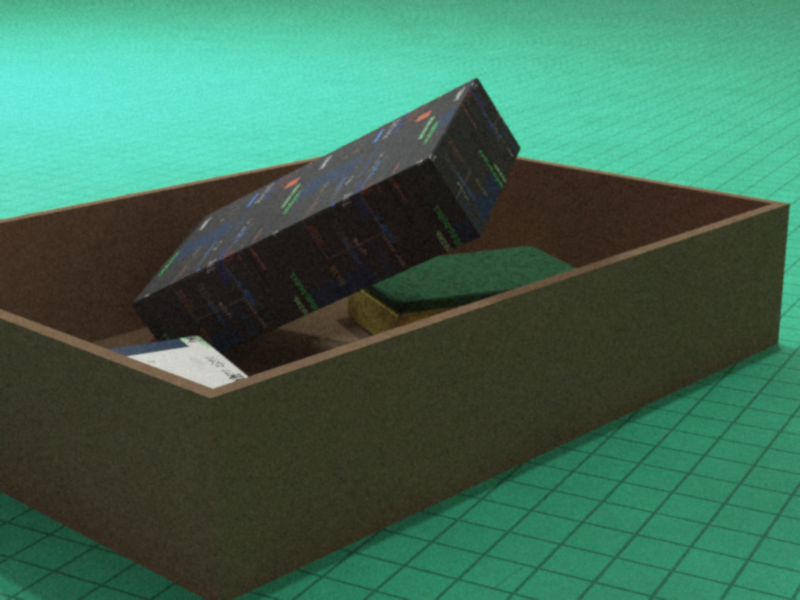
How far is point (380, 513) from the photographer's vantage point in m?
0.54

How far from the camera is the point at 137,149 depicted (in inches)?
49.20

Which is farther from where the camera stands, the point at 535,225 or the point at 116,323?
the point at 535,225

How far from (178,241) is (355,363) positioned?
0.28m

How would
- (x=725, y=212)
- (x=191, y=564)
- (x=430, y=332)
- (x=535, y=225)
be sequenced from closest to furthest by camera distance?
(x=191, y=564) → (x=430, y=332) → (x=725, y=212) → (x=535, y=225)

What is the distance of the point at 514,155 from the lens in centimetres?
68.0

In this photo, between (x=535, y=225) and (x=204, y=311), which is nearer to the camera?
(x=204, y=311)

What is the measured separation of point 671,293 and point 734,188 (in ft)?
1.55

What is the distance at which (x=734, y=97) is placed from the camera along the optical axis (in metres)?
1.53

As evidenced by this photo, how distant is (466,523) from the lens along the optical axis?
0.55 m

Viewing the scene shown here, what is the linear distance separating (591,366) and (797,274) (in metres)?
0.30

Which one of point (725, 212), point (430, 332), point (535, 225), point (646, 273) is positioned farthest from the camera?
point (535, 225)

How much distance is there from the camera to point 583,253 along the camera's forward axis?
2.682 feet

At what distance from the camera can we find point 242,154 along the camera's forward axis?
48.41 inches

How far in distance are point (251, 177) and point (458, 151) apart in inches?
7.88

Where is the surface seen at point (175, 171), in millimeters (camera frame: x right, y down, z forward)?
(-182, -104, 1162)

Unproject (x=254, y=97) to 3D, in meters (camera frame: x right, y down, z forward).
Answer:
(-0.155, -0.215, 1.526)

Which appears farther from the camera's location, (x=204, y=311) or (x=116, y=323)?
(x=116, y=323)

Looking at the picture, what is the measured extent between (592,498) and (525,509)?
29mm

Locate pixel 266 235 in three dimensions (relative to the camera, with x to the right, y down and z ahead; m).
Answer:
(-0.060, -0.029, 0.649)

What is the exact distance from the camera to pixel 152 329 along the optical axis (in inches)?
27.18

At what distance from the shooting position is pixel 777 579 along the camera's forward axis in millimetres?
504

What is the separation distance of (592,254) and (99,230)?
0.28 metres
